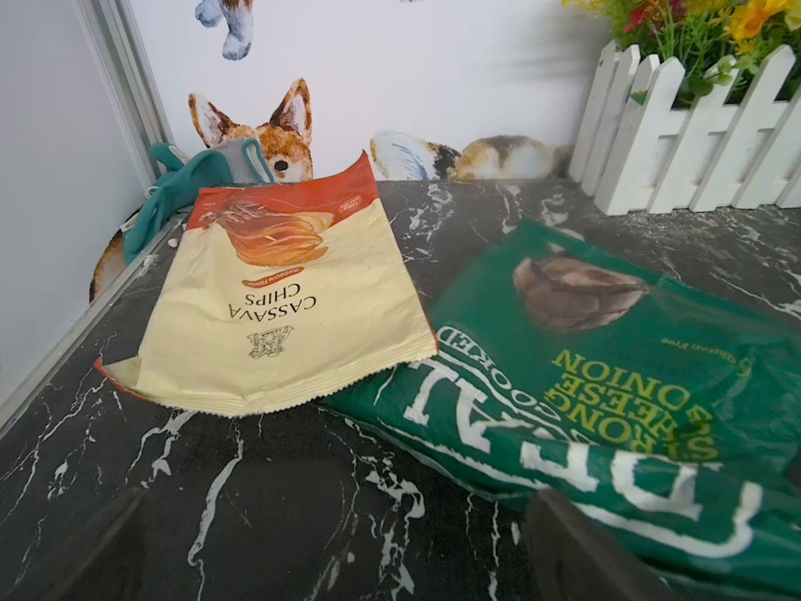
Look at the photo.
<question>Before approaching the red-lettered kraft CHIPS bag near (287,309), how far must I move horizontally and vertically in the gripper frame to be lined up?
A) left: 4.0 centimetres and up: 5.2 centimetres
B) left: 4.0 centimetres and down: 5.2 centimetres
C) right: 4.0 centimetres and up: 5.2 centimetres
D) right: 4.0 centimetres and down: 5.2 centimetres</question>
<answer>B</answer>
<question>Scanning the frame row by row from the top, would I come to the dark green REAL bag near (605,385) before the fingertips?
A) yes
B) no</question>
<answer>A</answer>
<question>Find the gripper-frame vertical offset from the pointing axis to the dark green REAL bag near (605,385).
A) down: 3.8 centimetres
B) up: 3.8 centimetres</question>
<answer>A</answer>
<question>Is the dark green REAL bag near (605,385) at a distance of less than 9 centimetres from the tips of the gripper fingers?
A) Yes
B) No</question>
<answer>B</answer>
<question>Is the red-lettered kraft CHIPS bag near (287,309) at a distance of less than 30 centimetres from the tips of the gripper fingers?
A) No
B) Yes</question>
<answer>B</answer>
